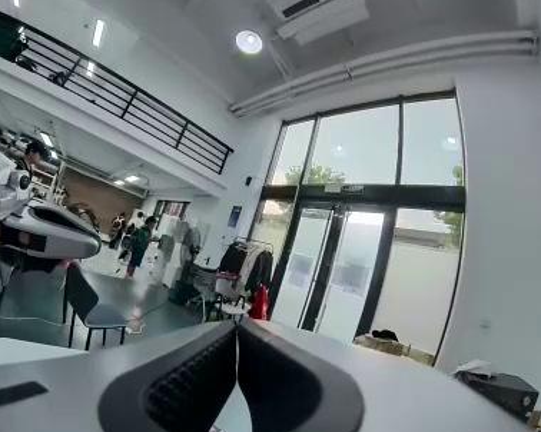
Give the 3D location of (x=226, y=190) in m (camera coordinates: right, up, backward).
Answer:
(-1.021, 0.595, -4.998)

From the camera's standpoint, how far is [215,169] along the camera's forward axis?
5.10m

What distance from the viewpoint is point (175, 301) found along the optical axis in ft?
12.38

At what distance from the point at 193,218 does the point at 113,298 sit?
3.06 m

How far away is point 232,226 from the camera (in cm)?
447.3

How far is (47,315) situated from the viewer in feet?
4.65

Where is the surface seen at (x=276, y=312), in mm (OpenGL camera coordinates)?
(135, -1646, -3530)

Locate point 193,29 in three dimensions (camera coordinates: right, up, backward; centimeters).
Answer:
(-168.0, 446.8, -397.2)

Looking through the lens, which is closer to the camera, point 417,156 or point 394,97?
point 417,156

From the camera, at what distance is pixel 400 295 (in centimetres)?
253.5

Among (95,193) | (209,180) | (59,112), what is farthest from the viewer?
(95,193)

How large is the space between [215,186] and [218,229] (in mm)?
1040

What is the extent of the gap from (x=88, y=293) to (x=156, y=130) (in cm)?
385.7

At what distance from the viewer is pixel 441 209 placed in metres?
2.53

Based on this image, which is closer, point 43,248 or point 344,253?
point 43,248

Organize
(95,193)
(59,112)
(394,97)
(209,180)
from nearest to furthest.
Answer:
1. (59,112)
2. (394,97)
3. (209,180)
4. (95,193)

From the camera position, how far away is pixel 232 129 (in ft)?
17.73

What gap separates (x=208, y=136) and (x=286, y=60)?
8.334 ft

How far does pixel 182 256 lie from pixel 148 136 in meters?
2.57

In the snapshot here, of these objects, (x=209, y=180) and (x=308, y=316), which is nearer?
(x=308, y=316)

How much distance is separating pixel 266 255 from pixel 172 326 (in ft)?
5.96

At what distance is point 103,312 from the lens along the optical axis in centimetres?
139.6

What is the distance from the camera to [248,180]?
4639 mm
